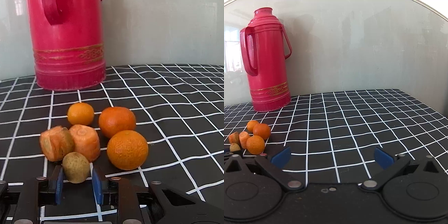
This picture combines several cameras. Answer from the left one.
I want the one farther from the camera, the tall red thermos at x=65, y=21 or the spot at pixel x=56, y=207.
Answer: The tall red thermos at x=65, y=21.
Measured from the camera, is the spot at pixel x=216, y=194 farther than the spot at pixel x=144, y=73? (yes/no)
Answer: No.
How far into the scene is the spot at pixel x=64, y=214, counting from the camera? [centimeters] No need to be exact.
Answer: 12 cm.
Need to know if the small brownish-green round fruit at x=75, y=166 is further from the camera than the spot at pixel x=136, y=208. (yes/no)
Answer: Yes.
